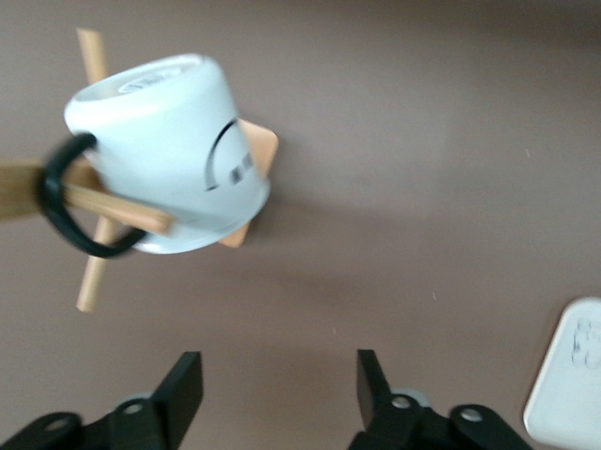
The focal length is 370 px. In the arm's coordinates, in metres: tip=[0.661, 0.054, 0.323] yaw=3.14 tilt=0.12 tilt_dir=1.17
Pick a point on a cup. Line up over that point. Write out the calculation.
Cup: at (155, 127)
Going straight down, the gripper lands at: (306, 227)
Offset right in the image ~ -0.064 m
Offset up in the image ~ 0.109 m
Image right, in the arm's axes = (cos(yaw), sin(yaw)) = (cos(3.14), sin(3.14)) = (-1.000, 0.002)
Image up, in the arm's axes = (-sin(yaw), cos(yaw)) = (-0.002, -1.000)
Move = offset right * image right + offset up * image up = -0.064 * (-1.000, 0.002) + 0.109 * (-0.002, -1.000) = (0.064, -0.109) m
New position = tip + move = (0.661, 0.054) + (0.064, -0.109) = (0.725, -0.055) m
Length of the move = sqrt(0.064**2 + (-0.109)**2) = 0.126 m
Already lined up (within 0.02 m)? 0.126 >= 0.02, so no
